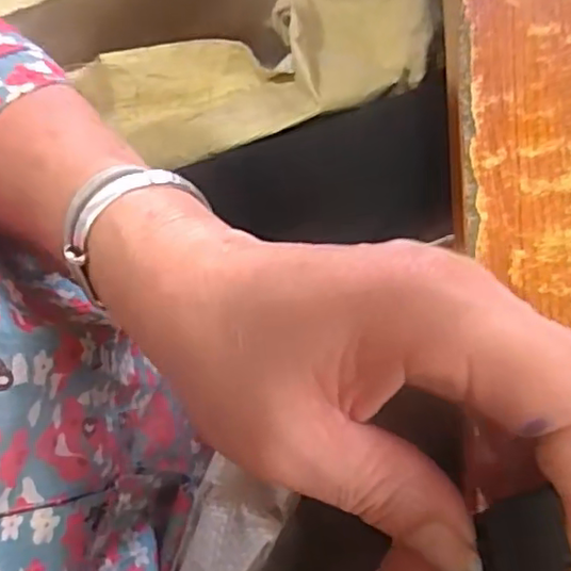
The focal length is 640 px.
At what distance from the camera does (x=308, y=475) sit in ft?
0.50

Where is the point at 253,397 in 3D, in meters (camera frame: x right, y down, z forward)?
(-0.008, 0.028, 0.152)

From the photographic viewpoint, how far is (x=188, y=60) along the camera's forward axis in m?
0.52

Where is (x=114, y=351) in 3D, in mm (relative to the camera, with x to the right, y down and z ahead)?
(-74, 29, 272)

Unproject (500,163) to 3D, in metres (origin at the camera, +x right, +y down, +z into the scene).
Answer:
(0.087, -0.048, 0.274)

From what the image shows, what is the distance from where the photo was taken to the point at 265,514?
0.31m

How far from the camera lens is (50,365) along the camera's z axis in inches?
8.50

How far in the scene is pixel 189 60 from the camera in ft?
1.71

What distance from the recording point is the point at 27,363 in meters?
0.20

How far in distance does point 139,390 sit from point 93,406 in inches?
1.89

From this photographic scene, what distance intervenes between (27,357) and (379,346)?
121 mm

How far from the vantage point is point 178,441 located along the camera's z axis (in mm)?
342

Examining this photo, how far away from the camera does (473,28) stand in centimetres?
30.0

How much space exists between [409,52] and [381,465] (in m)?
0.40

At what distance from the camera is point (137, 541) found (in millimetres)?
310

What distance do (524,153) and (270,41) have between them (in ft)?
1.60

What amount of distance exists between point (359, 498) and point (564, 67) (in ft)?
0.72
